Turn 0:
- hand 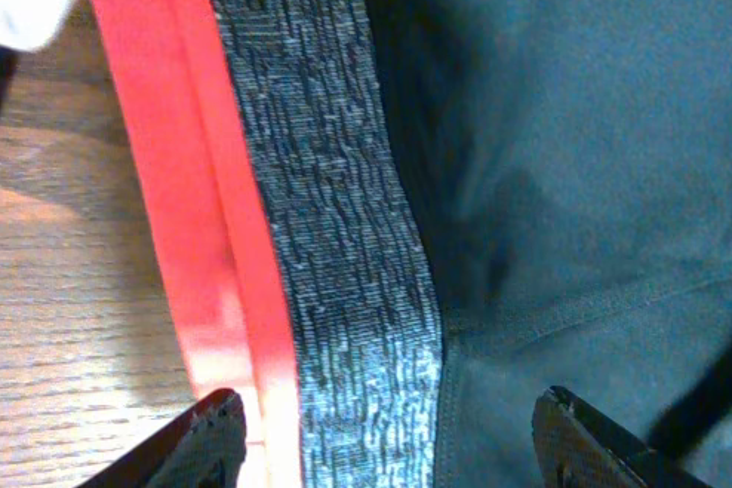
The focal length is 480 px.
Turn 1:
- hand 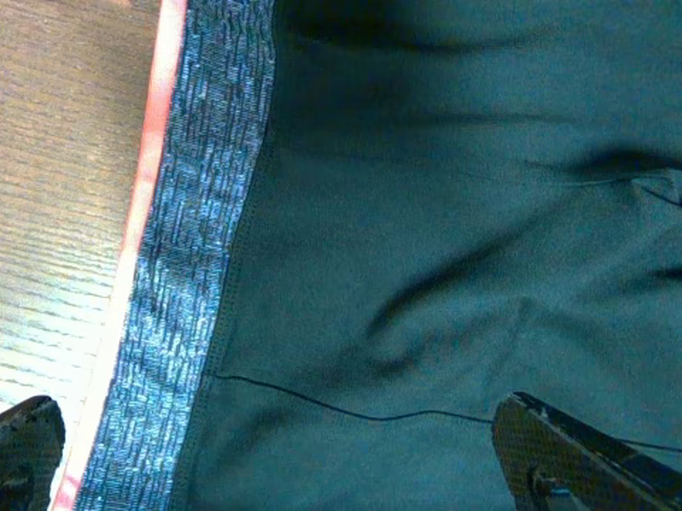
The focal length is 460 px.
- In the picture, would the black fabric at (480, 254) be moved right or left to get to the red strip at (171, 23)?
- Left.
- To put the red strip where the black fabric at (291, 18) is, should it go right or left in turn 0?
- Right.
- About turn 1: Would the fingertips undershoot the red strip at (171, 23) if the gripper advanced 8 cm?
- Yes.
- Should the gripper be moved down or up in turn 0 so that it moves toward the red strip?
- Up.
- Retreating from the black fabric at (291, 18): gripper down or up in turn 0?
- Down.
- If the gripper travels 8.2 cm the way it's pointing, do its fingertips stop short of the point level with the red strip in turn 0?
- No.
